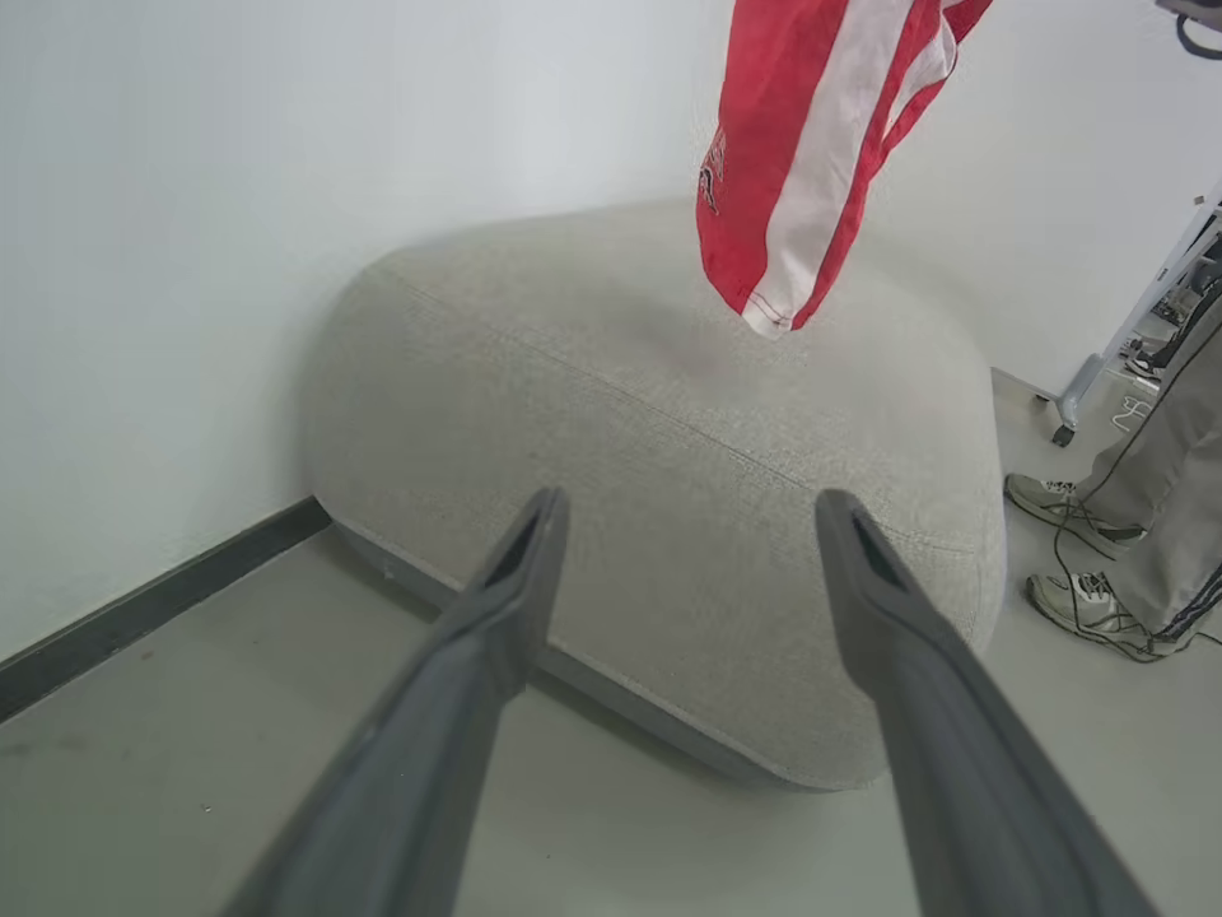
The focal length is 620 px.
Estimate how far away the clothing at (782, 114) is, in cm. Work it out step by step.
True size ≈ 9.2 cm
Edge pixels: (724, 82), (879, 169)
Size in pixels = √((879 - 724)² + (169 - 82)²) = 178 px
Distance = focal length × true size / size in pixels = 620 × 9.2 / 178 = 32.0 cm
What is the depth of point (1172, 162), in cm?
153.1
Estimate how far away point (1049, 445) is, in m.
1.674
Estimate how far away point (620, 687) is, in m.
0.495
